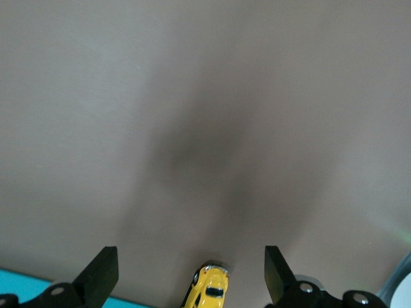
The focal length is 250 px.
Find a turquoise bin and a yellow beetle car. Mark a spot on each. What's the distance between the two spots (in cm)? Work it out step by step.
Turquoise bin: at (19, 284), depth ≈ 27.9 cm
Yellow beetle car: at (208, 290), depth ≈ 32.5 cm
Gap in the image plane ≈ 21.6 cm
Depth gap = 32.5 - 27.9 = 4.6 cm
Distance = √(gap in the image plane² + depth gap²) = √(21.6² + 4.6²) = 22.1 cm
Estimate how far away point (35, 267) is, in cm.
29.3
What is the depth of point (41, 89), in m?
0.247
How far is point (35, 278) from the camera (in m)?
0.295
